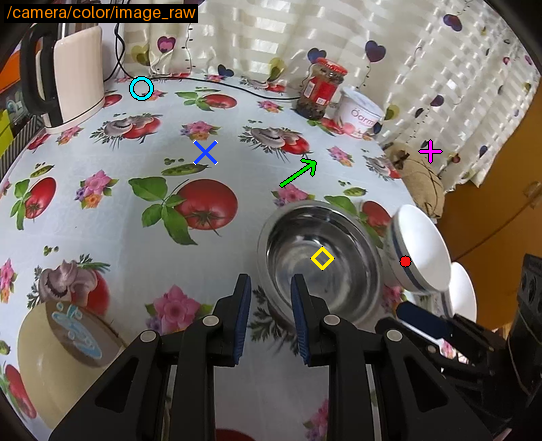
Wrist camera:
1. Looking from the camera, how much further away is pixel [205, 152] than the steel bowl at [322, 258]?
around 1.3 inches
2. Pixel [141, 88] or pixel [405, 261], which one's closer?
pixel [405, 261]
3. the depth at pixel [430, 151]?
around 26.0 inches
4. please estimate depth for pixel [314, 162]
around 12.1 inches
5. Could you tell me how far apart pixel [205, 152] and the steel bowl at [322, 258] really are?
around 7.6 inches
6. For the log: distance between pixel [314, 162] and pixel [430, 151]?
around 29.8 inches
